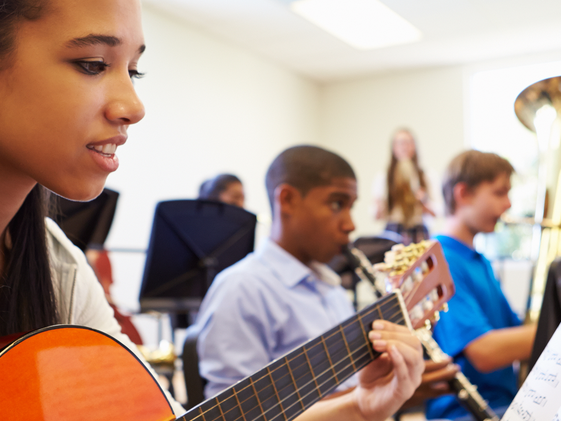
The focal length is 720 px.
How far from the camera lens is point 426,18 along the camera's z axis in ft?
24.1

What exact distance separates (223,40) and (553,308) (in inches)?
274

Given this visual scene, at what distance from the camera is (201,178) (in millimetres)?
7473

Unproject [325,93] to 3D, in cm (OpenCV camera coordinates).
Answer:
(58, -154, 976)

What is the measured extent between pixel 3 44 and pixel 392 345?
781 millimetres

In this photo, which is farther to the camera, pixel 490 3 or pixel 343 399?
pixel 490 3

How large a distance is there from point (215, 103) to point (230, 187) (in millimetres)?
3472

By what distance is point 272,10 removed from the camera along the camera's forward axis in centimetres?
706

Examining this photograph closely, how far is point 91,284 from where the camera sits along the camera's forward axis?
1202mm

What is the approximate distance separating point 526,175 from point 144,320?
15.1ft

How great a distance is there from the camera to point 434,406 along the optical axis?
2400 mm

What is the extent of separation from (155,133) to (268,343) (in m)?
5.23

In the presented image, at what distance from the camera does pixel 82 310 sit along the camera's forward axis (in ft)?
3.80

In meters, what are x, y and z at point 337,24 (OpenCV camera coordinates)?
(0.56, -1.88, 7.52)

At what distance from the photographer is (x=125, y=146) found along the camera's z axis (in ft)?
21.9

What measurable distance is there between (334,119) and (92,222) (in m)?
6.92

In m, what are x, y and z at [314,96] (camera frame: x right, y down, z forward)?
(0.43, -1.48, 9.63)

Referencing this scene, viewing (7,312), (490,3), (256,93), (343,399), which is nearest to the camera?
(7,312)

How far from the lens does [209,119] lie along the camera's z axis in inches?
300

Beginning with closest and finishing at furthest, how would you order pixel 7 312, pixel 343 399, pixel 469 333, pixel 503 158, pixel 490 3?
pixel 7 312 → pixel 343 399 → pixel 469 333 → pixel 503 158 → pixel 490 3

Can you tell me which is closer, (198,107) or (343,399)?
(343,399)

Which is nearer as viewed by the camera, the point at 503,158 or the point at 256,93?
the point at 503,158

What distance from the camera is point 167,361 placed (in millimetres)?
3146
